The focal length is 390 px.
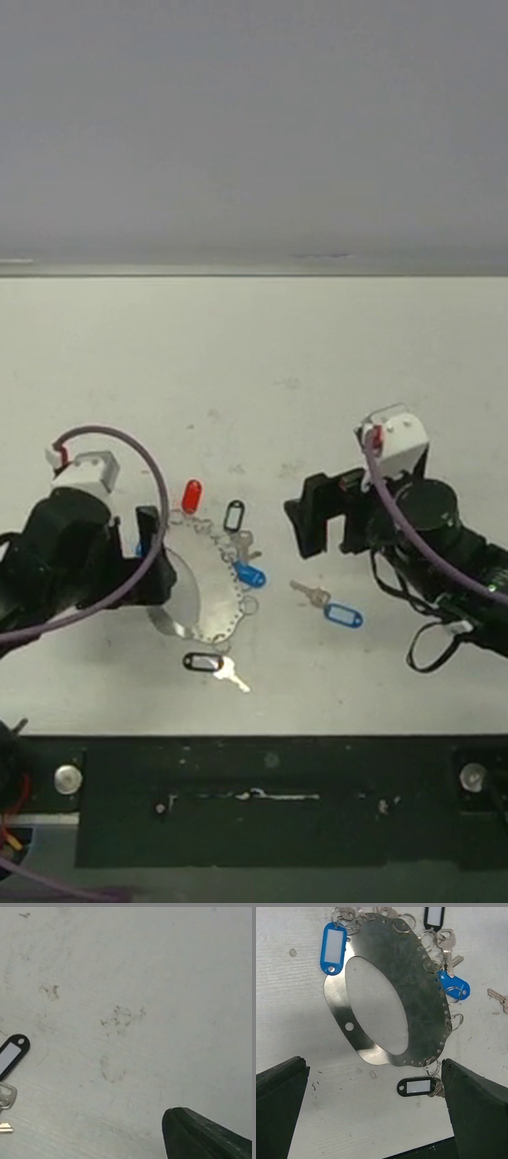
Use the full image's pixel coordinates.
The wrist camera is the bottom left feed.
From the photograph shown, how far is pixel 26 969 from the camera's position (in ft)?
1.180

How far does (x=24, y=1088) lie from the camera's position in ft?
1.014

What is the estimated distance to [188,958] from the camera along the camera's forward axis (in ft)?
1.175

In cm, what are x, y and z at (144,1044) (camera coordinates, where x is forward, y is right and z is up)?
(32.3, 1.4, -1.0)

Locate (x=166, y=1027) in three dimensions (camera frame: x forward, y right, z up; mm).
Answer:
(330, 31, 4)

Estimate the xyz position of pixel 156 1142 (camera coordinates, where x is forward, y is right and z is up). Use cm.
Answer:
(28.9, 2.2, -8.0)

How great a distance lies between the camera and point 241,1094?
304 millimetres

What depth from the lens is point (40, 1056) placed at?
1.051ft

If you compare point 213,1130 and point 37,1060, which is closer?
point 213,1130

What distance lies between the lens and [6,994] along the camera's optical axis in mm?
348

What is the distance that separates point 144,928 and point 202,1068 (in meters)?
0.143

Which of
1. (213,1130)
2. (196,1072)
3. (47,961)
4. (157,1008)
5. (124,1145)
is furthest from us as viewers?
(47,961)

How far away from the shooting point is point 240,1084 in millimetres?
308

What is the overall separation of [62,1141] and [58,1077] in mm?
51

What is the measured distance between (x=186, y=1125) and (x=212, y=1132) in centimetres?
1.3

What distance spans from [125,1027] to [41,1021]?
71 millimetres

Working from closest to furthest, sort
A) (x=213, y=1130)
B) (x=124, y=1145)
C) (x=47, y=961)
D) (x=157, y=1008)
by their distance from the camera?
(x=213, y=1130) → (x=124, y=1145) → (x=157, y=1008) → (x=47, y=961)

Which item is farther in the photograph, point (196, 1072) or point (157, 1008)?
point (157, 1008)

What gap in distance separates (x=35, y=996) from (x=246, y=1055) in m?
0.180

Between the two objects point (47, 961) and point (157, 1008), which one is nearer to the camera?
point (157, 1008)

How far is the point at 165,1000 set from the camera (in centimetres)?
34.1

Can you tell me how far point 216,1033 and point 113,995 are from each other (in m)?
0.089

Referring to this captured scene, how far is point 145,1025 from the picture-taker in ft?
1.085
